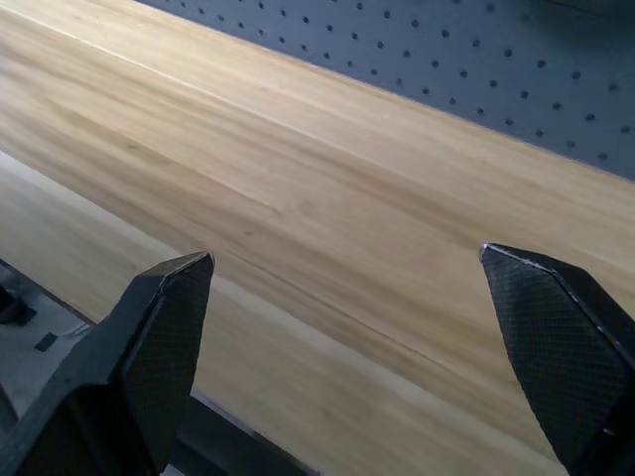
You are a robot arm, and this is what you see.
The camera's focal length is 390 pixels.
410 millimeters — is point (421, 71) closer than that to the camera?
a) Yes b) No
a) Yes
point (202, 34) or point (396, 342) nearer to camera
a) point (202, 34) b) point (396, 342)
b) point (396, 342)
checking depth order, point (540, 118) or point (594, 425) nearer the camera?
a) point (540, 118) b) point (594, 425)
b) point (594, 425)
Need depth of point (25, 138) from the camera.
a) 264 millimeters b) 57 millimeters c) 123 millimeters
a) 264 millimeters
